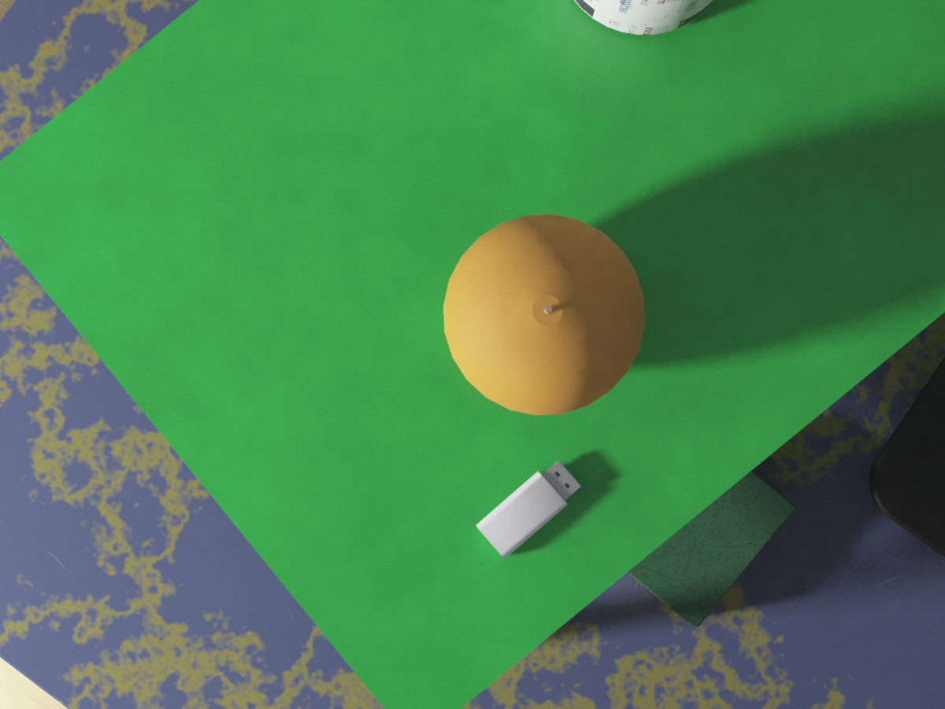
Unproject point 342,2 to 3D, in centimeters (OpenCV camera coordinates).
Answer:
(-5.4, -14.7, 76.2)

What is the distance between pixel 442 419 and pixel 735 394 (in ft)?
0.400

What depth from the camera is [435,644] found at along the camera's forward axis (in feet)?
2.479

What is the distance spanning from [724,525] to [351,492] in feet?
1.074

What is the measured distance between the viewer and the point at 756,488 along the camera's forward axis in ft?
3.349

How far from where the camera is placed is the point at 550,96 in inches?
29.97

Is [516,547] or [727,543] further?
[727,543]

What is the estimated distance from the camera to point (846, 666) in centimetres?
105.5

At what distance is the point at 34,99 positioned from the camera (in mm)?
1064

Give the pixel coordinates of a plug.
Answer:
(528,509)

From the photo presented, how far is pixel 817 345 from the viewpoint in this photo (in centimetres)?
75.9

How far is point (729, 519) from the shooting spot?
1.020m

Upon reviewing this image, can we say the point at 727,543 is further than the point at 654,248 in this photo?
Yes

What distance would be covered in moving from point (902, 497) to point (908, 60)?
358 mm

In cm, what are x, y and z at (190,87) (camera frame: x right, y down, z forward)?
(-11.8, -11.2, 76.2)

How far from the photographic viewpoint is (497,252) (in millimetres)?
697

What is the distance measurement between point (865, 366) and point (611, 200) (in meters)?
0.126
